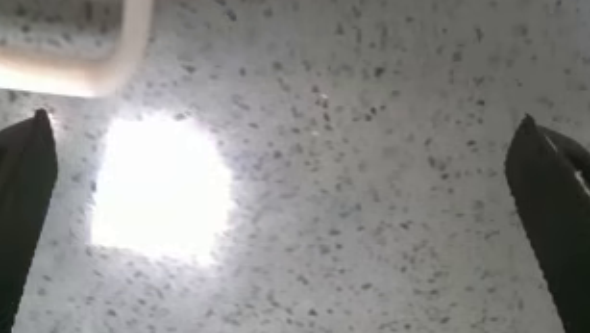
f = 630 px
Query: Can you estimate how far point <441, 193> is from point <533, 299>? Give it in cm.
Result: 6.5cm.
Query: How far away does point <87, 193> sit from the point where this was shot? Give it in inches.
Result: 8.4in.
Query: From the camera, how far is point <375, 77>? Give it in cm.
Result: 22.0cm.
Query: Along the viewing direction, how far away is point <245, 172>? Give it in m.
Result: 0.223m.
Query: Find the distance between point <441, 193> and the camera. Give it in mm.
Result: 239mm.
